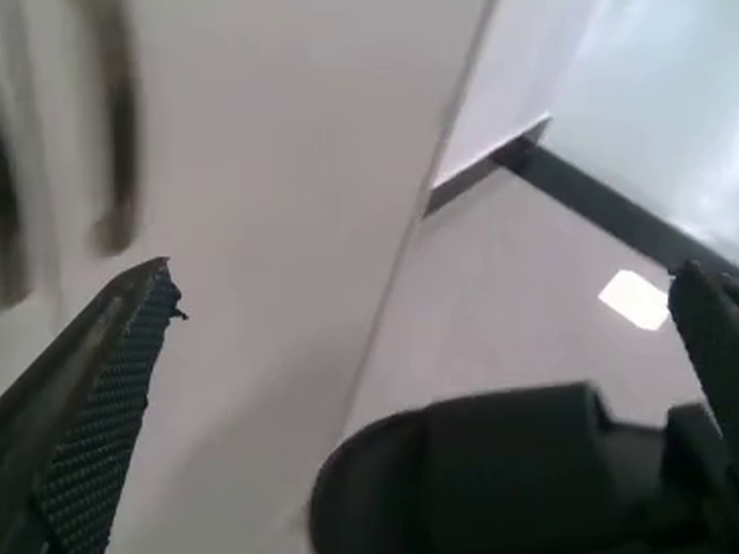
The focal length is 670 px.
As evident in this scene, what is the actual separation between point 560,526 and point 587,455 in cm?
3.2

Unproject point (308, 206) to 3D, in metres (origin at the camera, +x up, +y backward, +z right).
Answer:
(0.038, -0.361, -0.033)

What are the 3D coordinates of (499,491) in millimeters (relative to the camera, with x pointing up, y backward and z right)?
(-86, -263, 53)

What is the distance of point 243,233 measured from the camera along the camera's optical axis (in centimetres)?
33.0

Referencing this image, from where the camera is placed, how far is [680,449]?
0.276m

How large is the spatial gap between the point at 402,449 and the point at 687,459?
119mm

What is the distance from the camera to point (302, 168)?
0.335m

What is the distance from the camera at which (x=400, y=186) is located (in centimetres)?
43.4

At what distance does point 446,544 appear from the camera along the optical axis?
255 mm

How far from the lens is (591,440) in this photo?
270 mm

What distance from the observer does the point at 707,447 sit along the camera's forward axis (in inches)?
10.46

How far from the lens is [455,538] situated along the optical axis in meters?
0.255

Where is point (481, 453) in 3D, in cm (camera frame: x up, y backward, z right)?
(-7.4, -27.5, 4.7)

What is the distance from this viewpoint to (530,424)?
0.925 ft
